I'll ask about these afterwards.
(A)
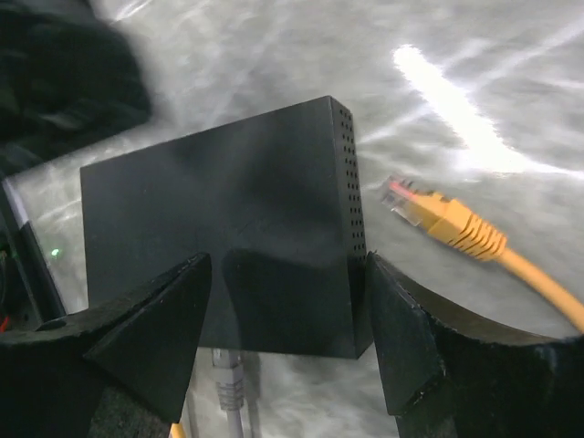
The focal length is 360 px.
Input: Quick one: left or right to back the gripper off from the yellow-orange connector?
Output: left
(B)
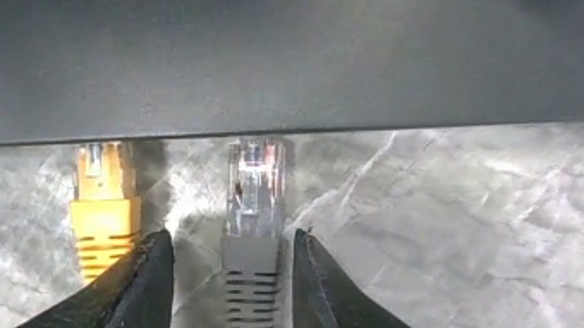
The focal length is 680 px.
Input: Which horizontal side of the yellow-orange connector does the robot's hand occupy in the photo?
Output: right
